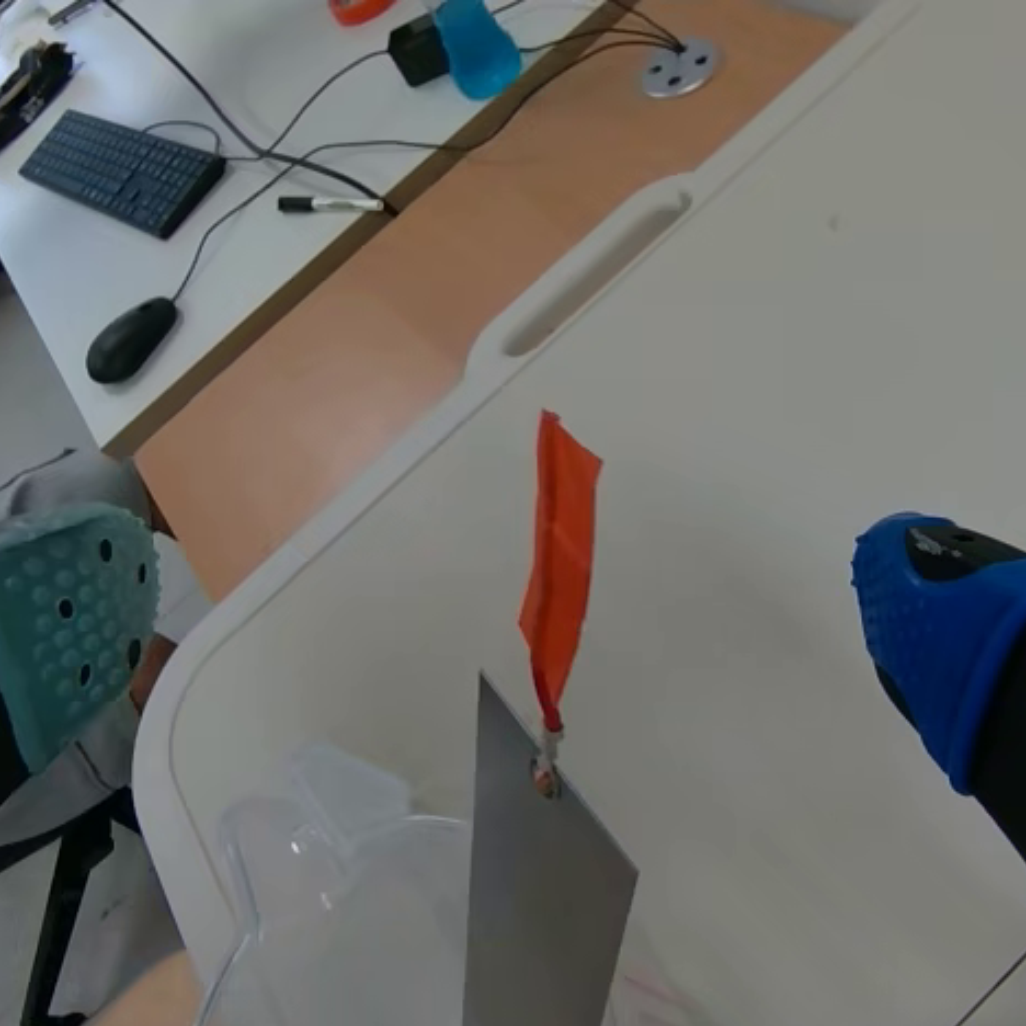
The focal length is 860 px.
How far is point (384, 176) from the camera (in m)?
0.82
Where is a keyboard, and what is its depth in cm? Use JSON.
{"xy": [137, 176], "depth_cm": 98.1}
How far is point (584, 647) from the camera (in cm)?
28.3
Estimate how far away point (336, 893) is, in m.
0.27
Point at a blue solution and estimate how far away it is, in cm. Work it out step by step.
Position in the image: (481, 53)
Endpoints: (448, 56), (510, 35)
Span in pixels = √((510 - 448)² + (56 - 35)²) = 65 px
True span ≈ 6.3 cm
Depth = focal length · true span / span in pixels = 860 · 6.3 / 65 = 83.4 cm
